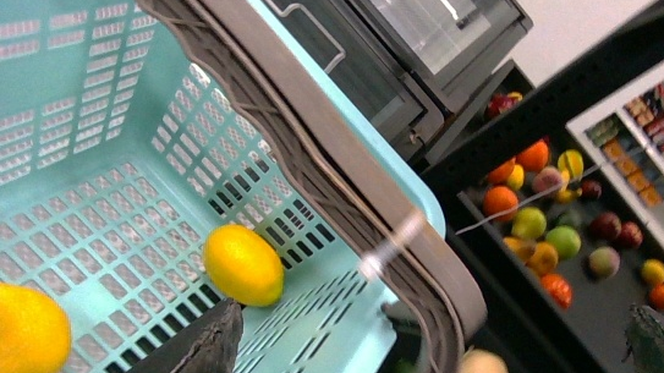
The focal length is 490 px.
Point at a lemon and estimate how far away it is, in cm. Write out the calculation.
Location: (243, 264)
Endpoints: (210, 233), (276, 300)
Span in the image = √((276 - 210)² + (300 - 233)²) = 94 px
Physical span ≈ 8.1 cm
Distance = focal length · physical span / span in the image = 490 · 8.1 / 94 = 42.2 cm
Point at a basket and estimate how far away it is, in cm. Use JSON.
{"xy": [110, 125], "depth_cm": 40.9}
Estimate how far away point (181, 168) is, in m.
0.45
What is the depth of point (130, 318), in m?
0.38
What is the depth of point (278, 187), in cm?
40.9
